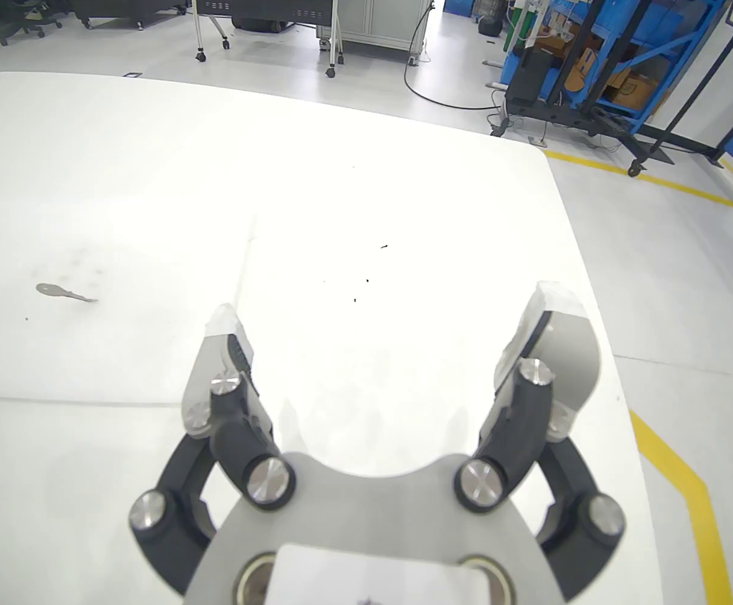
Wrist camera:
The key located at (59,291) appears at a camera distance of 8.2 inches.
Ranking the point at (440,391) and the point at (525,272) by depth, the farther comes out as the point at (525,272).
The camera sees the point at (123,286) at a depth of 8.7 inches.
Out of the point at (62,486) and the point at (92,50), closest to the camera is the point at (62,486).
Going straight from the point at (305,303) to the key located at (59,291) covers 7.7 inches.
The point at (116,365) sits 7.5 inches from the camera.
